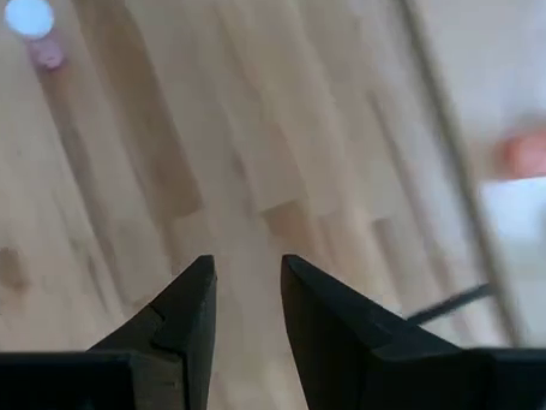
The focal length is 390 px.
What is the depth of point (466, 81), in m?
0.381
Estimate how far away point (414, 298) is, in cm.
35.2
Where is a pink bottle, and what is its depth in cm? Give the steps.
Location: (30, 18)
Edge pixels: (24, 40), (53, 19)
Apparent span = √((53 - 24)² + (40 - 19)²) = 36 px
Real span ≈ 2.3 cm
Depth = focal length × real span / apparent span = 390 × 2.3 / 36 = 24.9 cm
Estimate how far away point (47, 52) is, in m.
0.300
